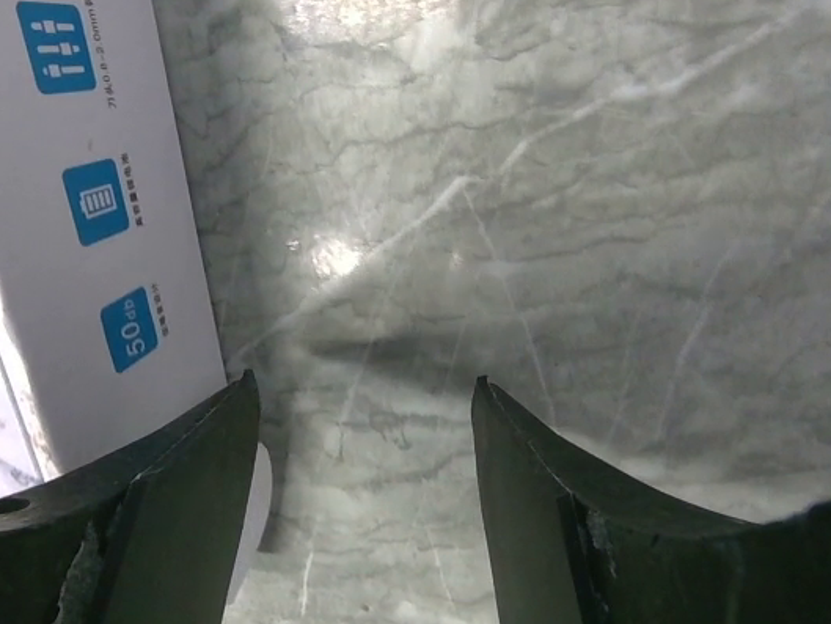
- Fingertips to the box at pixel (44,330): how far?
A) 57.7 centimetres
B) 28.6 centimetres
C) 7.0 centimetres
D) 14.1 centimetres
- C
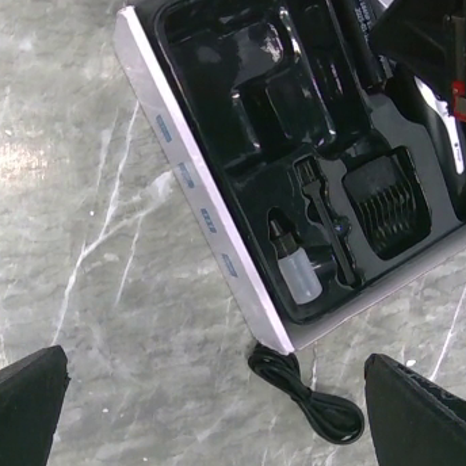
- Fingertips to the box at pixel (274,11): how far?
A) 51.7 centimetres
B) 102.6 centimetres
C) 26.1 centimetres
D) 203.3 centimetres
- C
